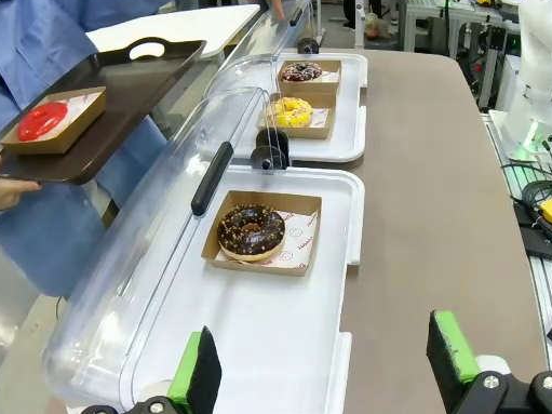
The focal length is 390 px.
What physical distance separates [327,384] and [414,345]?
0.128 m

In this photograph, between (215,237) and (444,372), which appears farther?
(215,237)

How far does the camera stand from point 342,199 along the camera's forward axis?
24.27 inches

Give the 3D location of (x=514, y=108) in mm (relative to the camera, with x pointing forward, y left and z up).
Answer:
(884, -630, 265)

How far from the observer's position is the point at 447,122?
32.23 inches

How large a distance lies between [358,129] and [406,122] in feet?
0.477

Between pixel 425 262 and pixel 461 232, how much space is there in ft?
0.298

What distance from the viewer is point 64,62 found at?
537 millimetres

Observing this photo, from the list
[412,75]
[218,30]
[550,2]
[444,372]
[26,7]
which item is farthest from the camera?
[218,30]

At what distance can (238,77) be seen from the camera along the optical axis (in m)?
0.577

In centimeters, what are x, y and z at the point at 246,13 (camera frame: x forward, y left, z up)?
(155.7, 12.7, 83.7)

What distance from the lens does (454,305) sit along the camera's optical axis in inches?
18.84

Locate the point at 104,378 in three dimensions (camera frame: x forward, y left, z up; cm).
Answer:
(39.0, 19.7, -19.5)

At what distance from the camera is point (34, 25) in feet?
1.572

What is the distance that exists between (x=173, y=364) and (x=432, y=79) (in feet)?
3.085

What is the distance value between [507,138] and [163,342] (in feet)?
3.191

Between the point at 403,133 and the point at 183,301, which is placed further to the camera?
the point at 403,133

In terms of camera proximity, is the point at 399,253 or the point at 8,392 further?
the point at 8,392

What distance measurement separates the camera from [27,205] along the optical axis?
51.3cm

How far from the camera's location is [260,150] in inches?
24.69

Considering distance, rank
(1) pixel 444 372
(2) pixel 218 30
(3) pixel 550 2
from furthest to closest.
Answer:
(2) pixel 218 30 → (3) pixel 550 2 → (1) pixel 444 372

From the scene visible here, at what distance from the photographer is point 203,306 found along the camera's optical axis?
46.6 centimetres

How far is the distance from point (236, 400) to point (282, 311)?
125mm
